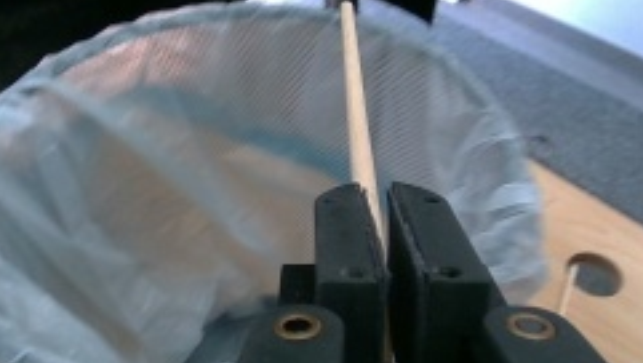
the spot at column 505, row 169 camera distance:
23.6 centimeters
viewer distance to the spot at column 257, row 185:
39.5 centimeters
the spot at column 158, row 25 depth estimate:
32.3 centimeters
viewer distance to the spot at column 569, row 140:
165.0 centimeters
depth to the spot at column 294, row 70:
34.2 centimeters
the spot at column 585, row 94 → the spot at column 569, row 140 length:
24.1 centimeters
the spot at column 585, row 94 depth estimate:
179.9 centimeters
